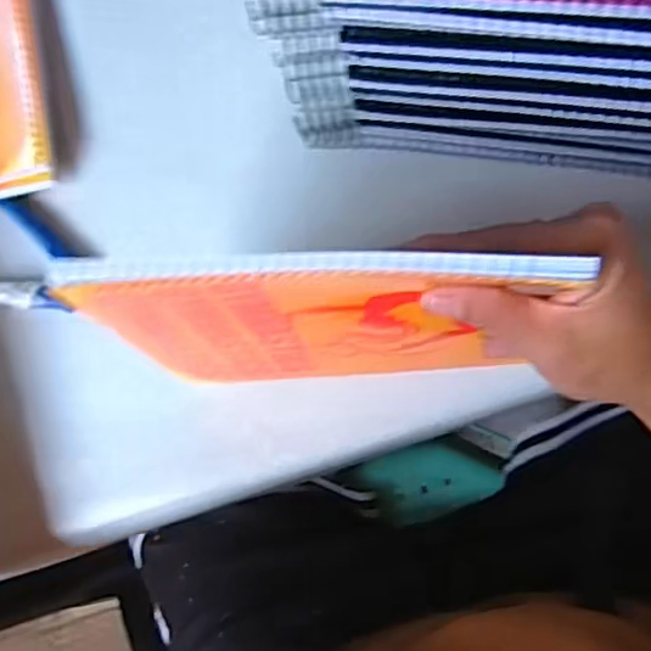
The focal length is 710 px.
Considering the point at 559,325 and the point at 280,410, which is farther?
the point at 280,410

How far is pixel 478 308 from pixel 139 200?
0.808 feet

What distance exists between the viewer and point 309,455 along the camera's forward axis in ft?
1.30

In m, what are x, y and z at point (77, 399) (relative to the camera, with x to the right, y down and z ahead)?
(-0.150, 0.046, 0.433)

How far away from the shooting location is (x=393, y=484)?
60.1cm

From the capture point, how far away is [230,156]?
0.45 metres

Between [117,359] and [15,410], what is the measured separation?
72mm

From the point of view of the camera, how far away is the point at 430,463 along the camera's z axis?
1.982ft

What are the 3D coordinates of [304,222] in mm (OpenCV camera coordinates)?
(-12, -62, 451)

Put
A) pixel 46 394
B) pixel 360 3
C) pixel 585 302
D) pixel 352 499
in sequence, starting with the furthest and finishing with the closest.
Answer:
1. pixel 352 499
2. pixel 46 394
3. pixel 360 3
4. pixel 585 302

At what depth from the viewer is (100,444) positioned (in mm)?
427

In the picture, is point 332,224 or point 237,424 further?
point 332,224

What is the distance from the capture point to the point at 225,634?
51.6 cm

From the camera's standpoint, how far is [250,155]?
442 millimetres

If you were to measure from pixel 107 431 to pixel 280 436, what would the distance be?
0.11 metres

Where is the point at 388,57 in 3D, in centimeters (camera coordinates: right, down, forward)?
(2.9, -12.1, 34.5)

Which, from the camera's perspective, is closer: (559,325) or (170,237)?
(559,325)

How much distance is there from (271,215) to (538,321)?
0.21m

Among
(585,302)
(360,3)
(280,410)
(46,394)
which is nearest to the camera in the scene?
(585,302)

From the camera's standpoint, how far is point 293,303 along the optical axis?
0.31 metres

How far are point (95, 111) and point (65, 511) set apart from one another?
0.791ft

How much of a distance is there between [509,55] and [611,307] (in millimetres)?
127

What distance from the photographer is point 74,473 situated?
0.43m
